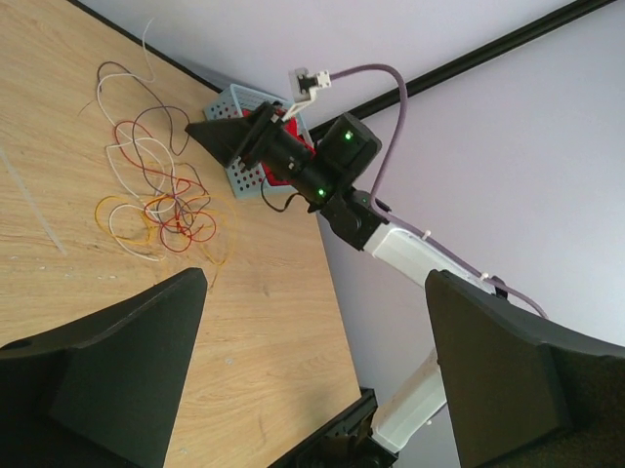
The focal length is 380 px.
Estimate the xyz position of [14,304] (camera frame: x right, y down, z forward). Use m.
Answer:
(-0.286, 0.067, 0.362)

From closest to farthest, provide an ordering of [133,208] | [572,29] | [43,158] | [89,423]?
1. [89,423]
2. [43,158]
3. [133,208]
4. [572,29]

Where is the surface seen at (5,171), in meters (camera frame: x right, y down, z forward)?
(-0.320, -0.067, 0.394)

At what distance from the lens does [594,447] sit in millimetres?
62

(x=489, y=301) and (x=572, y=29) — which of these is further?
(x=572, y=29)

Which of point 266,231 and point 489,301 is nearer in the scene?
point 489,301

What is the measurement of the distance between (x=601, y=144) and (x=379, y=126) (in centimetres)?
51.1

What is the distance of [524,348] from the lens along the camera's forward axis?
77 mm

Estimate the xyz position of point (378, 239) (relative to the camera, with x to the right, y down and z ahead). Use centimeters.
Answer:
(8.6, 0.6, 50.6)

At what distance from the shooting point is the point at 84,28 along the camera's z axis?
21.47 inches

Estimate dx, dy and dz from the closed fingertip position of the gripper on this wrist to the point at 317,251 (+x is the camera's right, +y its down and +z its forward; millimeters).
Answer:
(19, 23, 834)

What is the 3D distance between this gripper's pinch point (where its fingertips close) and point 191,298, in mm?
40

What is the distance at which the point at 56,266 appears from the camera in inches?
16.05

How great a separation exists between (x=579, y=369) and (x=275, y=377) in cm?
65.9

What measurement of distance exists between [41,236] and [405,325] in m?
0.81

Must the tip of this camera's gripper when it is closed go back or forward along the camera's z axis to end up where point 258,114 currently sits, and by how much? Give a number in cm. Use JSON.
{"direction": "forward", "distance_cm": 32.4}

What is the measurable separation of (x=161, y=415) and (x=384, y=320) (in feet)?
3.09

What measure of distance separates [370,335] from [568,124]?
2.250 feet

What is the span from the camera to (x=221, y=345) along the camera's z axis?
58.2 centimetres

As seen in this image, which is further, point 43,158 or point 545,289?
point 545,289

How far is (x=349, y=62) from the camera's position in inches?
34.28

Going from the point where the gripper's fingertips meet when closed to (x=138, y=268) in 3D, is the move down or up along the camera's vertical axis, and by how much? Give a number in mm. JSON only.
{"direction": "down", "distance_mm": 26}

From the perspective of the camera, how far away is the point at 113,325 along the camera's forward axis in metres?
0.09

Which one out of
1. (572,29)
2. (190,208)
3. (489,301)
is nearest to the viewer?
(489,301)

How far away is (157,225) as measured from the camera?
549 millimetres

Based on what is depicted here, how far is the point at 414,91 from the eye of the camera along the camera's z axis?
1.00 meters

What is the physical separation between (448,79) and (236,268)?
0.73 m
